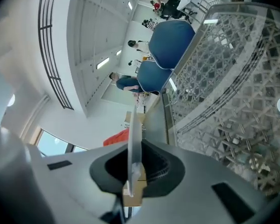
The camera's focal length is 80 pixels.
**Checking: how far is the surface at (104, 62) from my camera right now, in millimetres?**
Somewhere near 2871 millimetres.

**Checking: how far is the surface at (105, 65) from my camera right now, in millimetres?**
Somewhere near 3864 millimetres.

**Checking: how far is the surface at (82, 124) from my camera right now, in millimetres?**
Somewhere near 2776 millimetres.

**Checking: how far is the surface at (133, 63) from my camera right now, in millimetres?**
Somewhere near 4066 millimetres.

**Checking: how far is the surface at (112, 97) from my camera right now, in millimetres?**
Somewhere near 4256 millimetres.

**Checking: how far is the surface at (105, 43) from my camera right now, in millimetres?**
Somewhere near 2695 millimetres.

